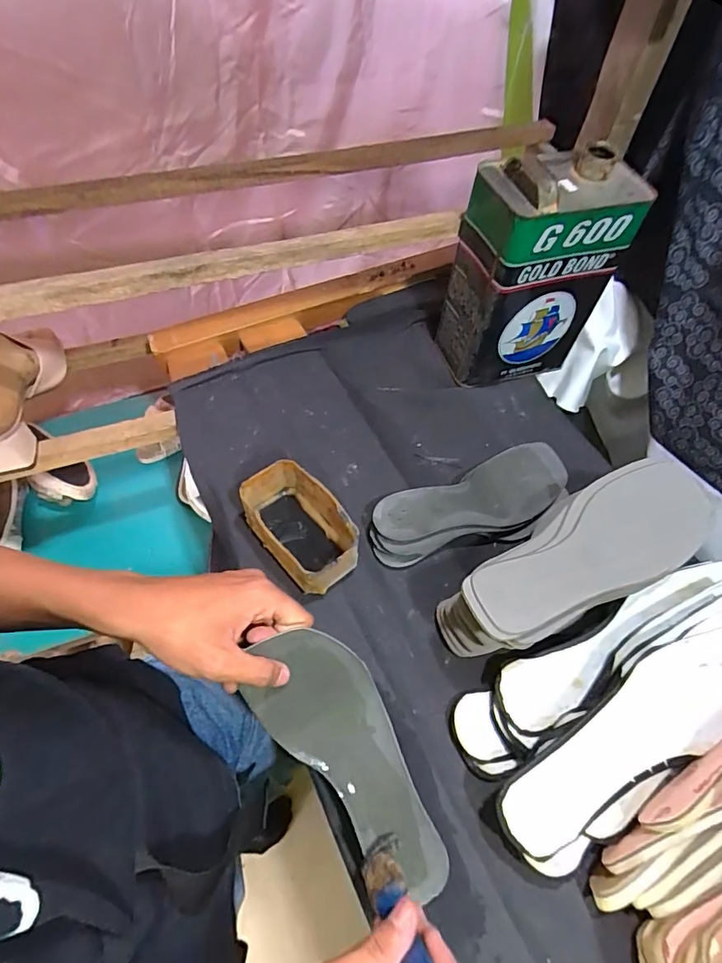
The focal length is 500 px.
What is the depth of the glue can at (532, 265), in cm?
61.8
